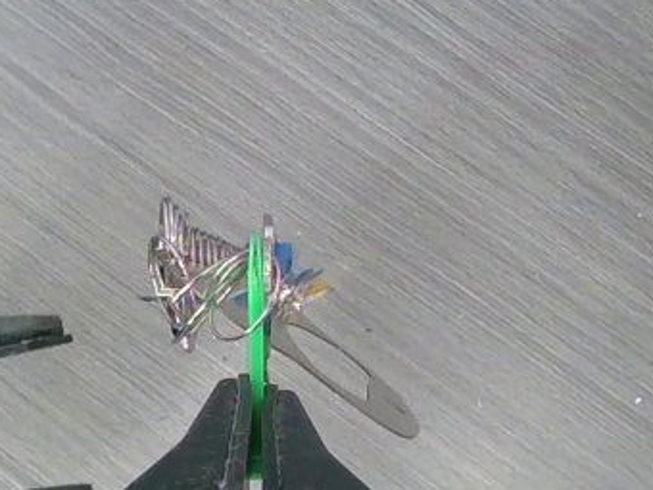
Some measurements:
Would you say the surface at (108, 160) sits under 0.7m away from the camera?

Yes.

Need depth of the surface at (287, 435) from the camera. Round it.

Roughly 11cm from the viewpoint.

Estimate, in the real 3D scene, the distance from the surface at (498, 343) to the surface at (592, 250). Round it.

Around 8cm, point to point.

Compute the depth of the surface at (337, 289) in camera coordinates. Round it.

About 44cm.

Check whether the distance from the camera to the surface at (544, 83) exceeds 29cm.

Yes.

